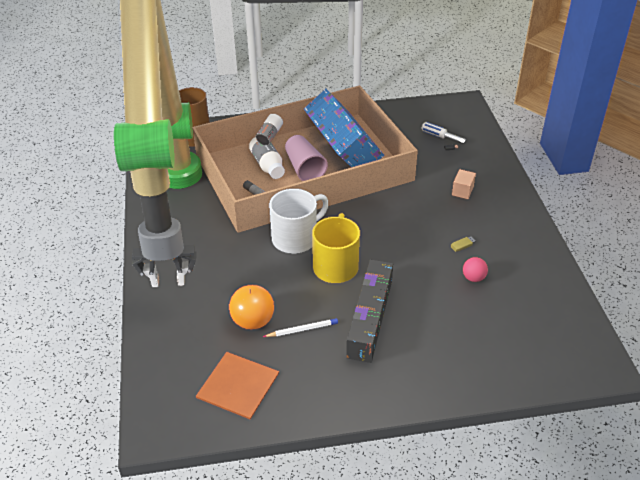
Euclidean the block at x=463, y=184–the ball at x=475, y=269: 0.8 ft
the block at x=463, y=184 depth value: 5.1 ft
range to the cup at x=299, y=156: 5.2 ft
